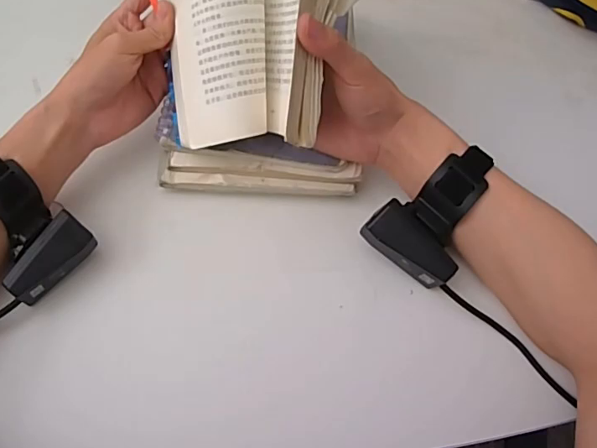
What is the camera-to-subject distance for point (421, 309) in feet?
1.21

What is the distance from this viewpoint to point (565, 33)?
1.823 feet

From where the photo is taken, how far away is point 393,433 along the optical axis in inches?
12.73

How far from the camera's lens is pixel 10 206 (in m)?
0.30

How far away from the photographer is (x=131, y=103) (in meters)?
0.36

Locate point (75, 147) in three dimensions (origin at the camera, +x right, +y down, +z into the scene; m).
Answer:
(-0.159, -0.054, 0.341)

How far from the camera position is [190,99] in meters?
0.34

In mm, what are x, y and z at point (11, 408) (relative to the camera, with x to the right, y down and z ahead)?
(-191, 126, 292)

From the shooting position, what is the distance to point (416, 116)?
13.81 inches

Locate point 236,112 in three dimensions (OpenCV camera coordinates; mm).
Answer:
(-41, -75, 342)

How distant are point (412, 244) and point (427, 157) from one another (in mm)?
61

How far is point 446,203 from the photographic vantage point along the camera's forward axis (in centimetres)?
34.4

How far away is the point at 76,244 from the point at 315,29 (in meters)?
0.21

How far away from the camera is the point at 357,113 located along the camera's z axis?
0.34 m

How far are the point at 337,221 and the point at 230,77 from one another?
5.26 inches
